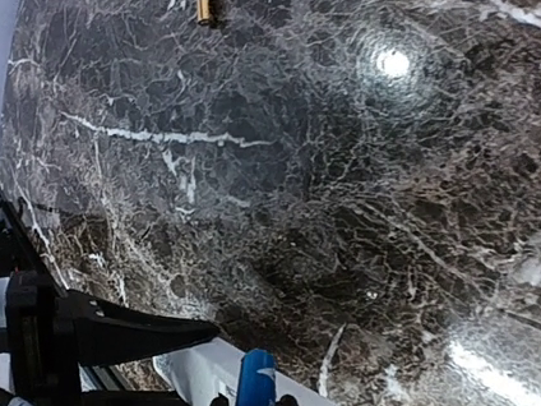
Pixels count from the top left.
Straight-line distance, the surface at (x=204, y=26) to the surface at (x=221, y=19), in centimeters? Number only.
Answer: 1.2
Estimate the camera's range to the surface at (x=204, y=26). Give it in centimeters. Number only.
Answer: 24.3
Is the surface at (x=319, y=386) or is the surface at (x=453, y=207) the farther one from the camera?
Answer: surface at (x=319, y=386)
the depth at the surface at (x=499, y=390), in centimeters? Number only.
Answer: 14.8
Can you tell me whether the surface at (x=1, y=170) or the surface at (x=221, y=19) is closer to the camera?
Answer: surface at (x=221, y=19)
